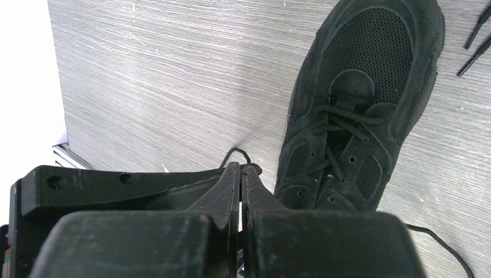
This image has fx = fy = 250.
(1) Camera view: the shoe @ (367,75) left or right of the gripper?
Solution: Right
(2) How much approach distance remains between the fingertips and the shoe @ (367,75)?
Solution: About 5.1 cm
